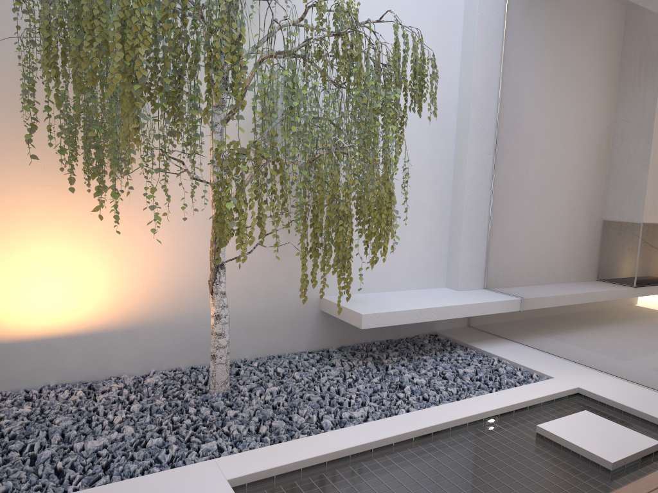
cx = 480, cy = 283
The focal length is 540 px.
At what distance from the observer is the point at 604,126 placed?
12.4ft

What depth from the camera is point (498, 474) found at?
8.03 ft

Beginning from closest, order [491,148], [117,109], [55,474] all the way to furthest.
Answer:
[117,109]
[55,474]
[491,148]

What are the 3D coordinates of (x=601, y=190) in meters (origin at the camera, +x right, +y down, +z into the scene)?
(0.84, -0.65, 3.82)

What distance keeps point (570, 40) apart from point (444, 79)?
3.54 ft

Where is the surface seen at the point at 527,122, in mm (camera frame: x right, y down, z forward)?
(348, -1296, 4369)

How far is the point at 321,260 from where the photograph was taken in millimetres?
2755

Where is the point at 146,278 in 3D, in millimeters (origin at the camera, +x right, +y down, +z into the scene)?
(-2080, -25, 3354)

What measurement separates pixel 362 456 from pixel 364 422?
32 cm

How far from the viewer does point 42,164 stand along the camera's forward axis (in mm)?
2956

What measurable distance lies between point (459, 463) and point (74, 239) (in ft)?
8.42

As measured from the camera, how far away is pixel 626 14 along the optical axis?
360 cm

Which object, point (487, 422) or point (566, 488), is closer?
point (566, 488)

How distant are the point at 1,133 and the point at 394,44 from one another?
210 cm

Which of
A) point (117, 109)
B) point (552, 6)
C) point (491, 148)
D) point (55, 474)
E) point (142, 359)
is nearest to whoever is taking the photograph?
point (117, 109)

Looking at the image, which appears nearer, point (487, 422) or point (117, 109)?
point (117, 109)

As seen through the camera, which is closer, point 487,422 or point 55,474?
point 55,474

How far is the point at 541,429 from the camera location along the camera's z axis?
2.87m

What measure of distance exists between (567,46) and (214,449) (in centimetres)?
347

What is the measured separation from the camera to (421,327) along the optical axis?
474 cm

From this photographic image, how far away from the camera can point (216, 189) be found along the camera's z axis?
2.32 meters

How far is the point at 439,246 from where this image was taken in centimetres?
471

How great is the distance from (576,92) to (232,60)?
2.55 metres
